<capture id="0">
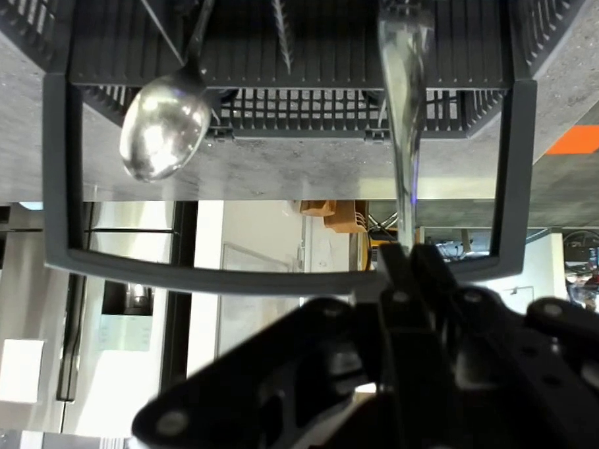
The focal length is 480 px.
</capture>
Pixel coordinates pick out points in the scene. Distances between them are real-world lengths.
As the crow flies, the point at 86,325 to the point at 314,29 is 268 centimetres.
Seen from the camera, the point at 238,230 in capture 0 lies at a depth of 292 centimetres.
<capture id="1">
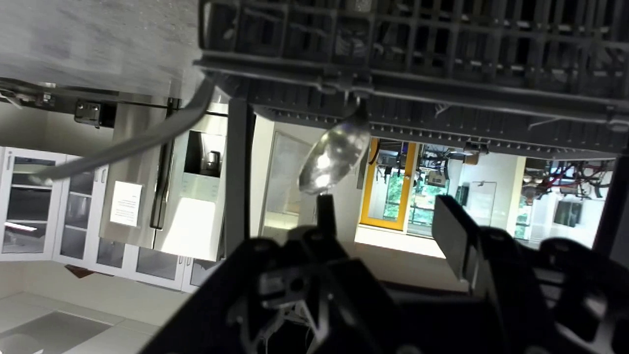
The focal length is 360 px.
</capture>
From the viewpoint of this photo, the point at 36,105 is 338 centimetres away.
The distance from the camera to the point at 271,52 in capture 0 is 23 centimetres.
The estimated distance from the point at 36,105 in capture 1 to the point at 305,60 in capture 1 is 422 centimetres.
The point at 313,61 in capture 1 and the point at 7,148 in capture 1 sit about 390 centimetres from each other.
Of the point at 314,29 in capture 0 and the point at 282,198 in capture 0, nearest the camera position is the point at 314,29 in capture 0.
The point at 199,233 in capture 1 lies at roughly 257 centimetres from the camera.
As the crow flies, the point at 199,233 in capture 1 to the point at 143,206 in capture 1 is 48 centimetres.
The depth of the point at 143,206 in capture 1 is 265 centimetres.
